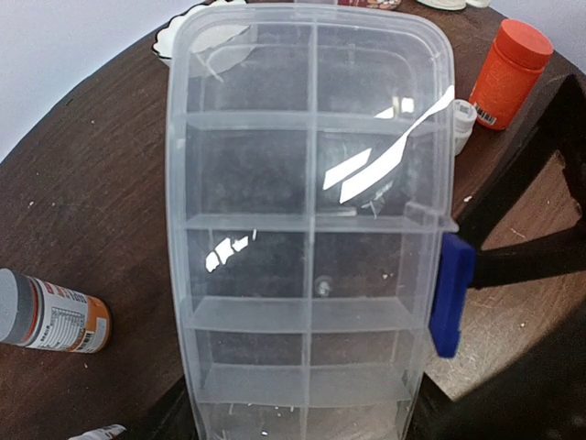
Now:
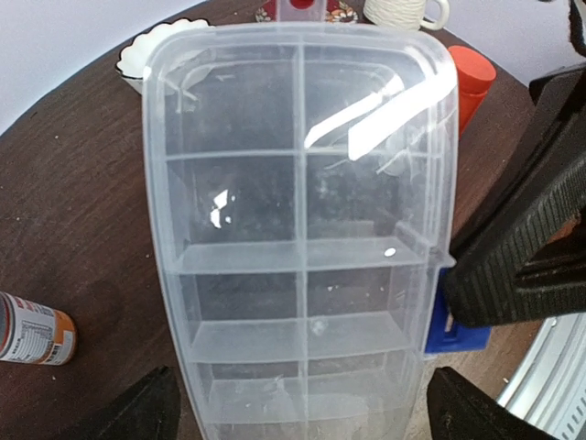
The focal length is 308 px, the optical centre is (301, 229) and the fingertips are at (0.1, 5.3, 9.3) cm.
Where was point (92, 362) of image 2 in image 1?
[125, 350]
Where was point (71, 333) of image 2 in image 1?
[105, 320]
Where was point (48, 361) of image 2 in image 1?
[80, 349]
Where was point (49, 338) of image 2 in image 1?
[81, 325]
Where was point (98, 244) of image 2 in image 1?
[135, 228]
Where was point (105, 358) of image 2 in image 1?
[140, 347]
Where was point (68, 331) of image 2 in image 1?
[101, 318]
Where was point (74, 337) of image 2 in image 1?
[108, 325]
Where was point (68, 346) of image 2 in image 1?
[101, 333]
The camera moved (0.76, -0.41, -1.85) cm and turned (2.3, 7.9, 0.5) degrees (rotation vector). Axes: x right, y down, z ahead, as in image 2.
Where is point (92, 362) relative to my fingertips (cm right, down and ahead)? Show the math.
In image 1: (125, 350)
Lens distortion: too large to triangulate
Depth by eye ≈ 21.6 cm
Right of the camera ≈ -18.8 cm
Down from the camera ≈ 12.0 cm
From the fingertips = (right, down, depth) − fingertips = (-18.8, 12.0, 21.6) − (0.1, 5.3, 9.3) = (-18.9, 6.7, 12.3) cm
Is that point where the fingertips would close? no
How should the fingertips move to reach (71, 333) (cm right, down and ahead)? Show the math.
In image 1: (105, 320)
Lens distortion: too large to triangulate
Depth by eye ≈ 21.4 cm
Right of the camera ≈ -20.6 cm
Down from the camera ≈ 9.4 cm
From the fingertips = (right, down, depth) − fingertips = (-20.6, 9.4, 21.4) − (0.1, 5.3, 9.3) = (-20.7, 4.1, 12.1) cm
Is that point where the fingertips would close? no
